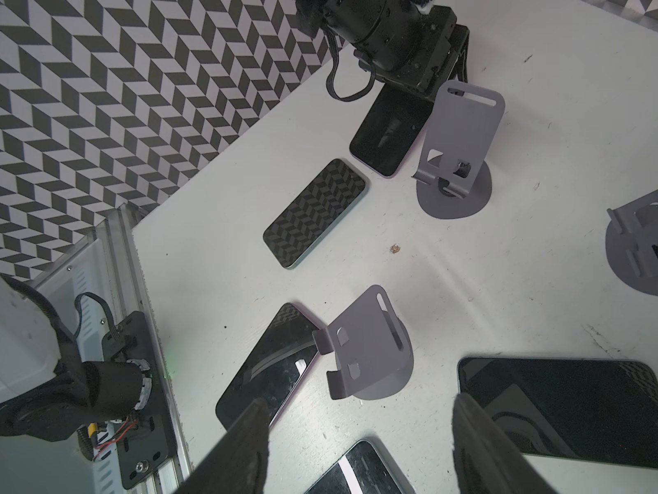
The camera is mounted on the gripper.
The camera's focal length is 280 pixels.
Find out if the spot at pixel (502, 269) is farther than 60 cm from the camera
no

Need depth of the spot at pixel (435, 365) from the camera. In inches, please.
Maybe 10.4 in.

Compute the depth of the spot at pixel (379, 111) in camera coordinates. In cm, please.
I'd say 39.9 cm.

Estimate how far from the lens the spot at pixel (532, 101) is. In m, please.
0.334 m, roughly.

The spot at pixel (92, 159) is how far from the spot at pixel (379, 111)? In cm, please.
It's about 45.9 cm.

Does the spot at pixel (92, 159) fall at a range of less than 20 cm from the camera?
no

